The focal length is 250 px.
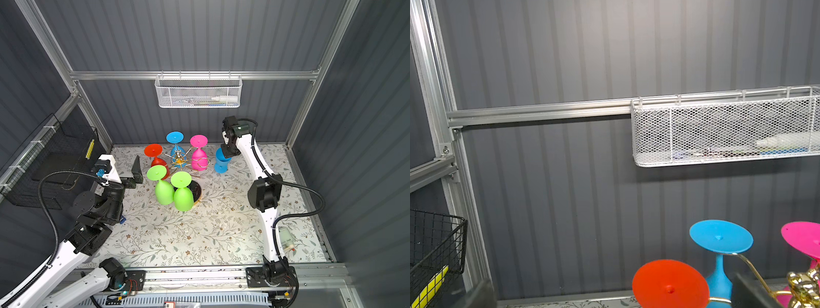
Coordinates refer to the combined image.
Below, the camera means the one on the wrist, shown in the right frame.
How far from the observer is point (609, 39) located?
542 millimetres

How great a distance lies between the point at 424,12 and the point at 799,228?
2.490ft

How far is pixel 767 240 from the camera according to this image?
0.666 m

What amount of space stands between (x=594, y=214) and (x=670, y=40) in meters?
0.430

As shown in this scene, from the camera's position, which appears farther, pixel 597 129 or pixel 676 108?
pixel 597 129

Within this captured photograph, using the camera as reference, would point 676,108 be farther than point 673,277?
Yes

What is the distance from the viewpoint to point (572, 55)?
1.808 ft

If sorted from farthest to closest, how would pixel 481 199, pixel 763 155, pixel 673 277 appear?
pixel 481 199 → pixel 763 155 → pixel 673 277

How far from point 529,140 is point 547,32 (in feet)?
0.766

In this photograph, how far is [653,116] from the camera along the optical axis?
0.459 m

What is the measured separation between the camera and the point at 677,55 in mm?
551

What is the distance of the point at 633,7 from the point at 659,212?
456 millimetres

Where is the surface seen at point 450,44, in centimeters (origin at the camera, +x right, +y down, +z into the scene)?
(-36.4, -22.8, 54.3)

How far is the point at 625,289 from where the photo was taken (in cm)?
69.5

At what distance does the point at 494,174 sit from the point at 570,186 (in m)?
0.191

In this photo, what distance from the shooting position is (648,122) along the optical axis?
1.520 feet

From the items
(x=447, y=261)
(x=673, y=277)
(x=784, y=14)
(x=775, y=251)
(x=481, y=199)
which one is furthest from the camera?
(x=775, y=251)

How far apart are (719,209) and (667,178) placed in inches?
6.40

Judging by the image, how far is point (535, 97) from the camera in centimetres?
57.1

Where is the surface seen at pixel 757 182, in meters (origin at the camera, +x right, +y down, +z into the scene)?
(0.359, 0.066, 0.625)

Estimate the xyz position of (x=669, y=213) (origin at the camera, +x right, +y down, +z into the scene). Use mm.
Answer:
(142, 143, 643)

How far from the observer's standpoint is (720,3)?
525 millimetres
